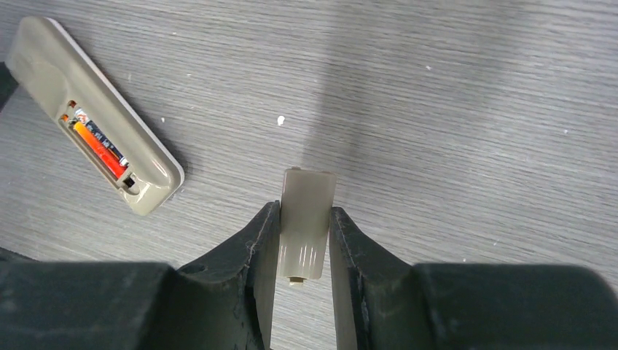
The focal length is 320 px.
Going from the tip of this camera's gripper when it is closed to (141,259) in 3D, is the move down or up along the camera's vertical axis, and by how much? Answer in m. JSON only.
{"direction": "down", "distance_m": 0.052}

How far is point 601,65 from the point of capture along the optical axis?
0.134 meters

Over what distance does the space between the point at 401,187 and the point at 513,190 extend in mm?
56

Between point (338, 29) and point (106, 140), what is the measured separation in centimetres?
15.4

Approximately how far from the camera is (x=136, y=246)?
254 millimetres

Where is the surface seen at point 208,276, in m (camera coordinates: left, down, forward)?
(0.022, 0.021, 0.067)

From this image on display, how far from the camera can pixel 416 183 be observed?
17.4cm

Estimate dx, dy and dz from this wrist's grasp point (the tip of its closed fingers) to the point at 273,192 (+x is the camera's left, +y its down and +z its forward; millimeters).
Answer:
(21, -6, 51)

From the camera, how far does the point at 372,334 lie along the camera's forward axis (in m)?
0.060

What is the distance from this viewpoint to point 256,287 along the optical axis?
7.8cm

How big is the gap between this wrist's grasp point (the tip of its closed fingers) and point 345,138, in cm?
5.1

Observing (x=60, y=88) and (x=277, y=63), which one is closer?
(x=277, y=63)

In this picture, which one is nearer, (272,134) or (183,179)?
(272,134)

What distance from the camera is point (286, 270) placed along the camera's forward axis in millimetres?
148

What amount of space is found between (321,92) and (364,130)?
31 millimetres

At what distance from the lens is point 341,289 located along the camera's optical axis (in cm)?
8.7

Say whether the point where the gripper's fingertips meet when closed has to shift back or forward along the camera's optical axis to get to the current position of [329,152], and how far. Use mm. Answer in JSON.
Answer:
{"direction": "forward", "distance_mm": 32}

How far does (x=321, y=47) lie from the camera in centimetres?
16.1

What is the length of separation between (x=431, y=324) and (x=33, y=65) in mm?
259

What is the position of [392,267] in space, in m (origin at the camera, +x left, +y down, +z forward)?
(-0.020, 0.022, 0.077)

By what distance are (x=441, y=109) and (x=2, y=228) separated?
1.277 ft

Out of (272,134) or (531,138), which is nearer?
(531,138)

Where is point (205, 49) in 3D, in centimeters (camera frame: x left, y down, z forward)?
(6.0, -7.2, 17.7)

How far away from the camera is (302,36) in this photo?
161 mm

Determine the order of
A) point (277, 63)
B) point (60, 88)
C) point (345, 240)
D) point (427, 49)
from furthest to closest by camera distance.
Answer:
point (60, 88) > point (277, 63) > point (427, 49) > point (345, 240)

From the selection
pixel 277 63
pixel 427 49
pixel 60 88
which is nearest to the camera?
pixel 427 49

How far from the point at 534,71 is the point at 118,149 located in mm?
229
